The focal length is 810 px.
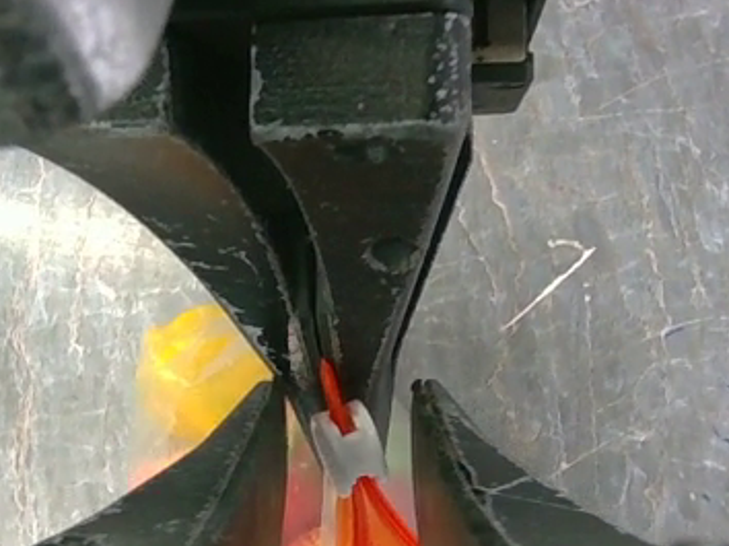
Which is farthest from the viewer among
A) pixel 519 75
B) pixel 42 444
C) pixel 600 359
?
pixel 600 359

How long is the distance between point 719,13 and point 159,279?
0.356 metres

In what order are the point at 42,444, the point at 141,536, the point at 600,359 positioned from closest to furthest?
the point at 141,536 < the point at 42,444 < the point at 600,359

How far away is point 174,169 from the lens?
96 millimetres

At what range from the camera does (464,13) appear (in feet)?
0.269

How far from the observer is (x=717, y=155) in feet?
1.492

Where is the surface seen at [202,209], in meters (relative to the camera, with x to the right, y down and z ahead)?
(-0.022, -0.009, 0.108)

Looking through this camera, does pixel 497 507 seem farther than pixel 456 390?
No

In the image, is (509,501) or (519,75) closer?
(509,501)

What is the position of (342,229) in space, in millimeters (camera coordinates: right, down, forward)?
(-3, -6, 110)

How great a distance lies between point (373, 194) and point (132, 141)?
0.095 ft

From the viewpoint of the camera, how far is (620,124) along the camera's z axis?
45.5cm

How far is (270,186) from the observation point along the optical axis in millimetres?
114

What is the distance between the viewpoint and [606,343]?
42.5 cm

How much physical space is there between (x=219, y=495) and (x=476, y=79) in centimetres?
7.8

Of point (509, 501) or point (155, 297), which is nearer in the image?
point (509, 501)

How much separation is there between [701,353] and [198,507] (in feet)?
1.294

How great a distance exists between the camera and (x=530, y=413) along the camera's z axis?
16.28 inches

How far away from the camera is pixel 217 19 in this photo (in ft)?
0.279

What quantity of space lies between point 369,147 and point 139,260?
35.2 cm

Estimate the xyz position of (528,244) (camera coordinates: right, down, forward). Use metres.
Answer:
(0.088, -0.015, 0.434)

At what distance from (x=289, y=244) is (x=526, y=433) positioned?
12.35 inches

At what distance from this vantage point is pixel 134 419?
1.307 feet
